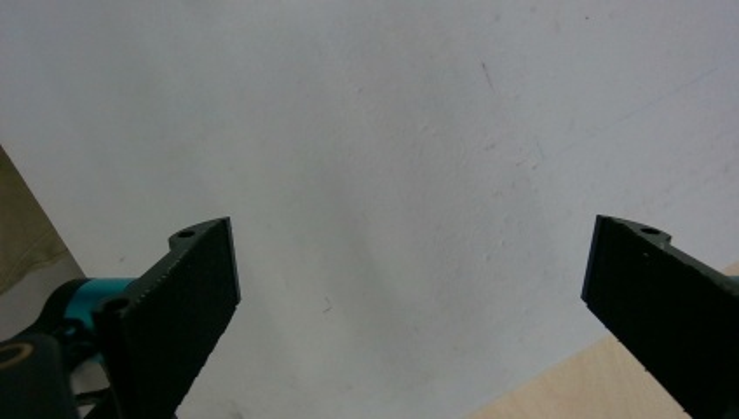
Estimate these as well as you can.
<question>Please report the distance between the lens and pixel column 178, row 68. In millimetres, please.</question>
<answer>188 millimetres.</answer>
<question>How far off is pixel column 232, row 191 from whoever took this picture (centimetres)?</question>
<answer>19.8 centimetres.</answer>
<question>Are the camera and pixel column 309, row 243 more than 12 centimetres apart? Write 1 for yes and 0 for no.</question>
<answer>1</answer>
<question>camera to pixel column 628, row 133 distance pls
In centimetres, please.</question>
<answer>22.7 centimetres.</answer>
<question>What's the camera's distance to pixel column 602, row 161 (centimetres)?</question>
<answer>22.6 centimetres.</answer>
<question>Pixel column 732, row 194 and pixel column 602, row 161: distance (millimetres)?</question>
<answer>97 millimetres.</answer>
